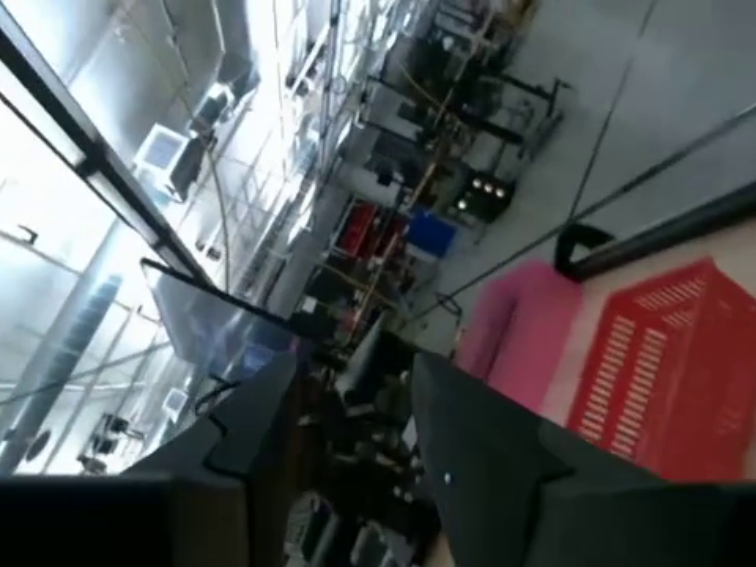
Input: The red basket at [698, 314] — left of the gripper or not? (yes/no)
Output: no
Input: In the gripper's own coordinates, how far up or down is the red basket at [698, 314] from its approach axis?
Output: down by 0.075 m
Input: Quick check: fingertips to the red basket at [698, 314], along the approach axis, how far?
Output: approx. 0.204 m
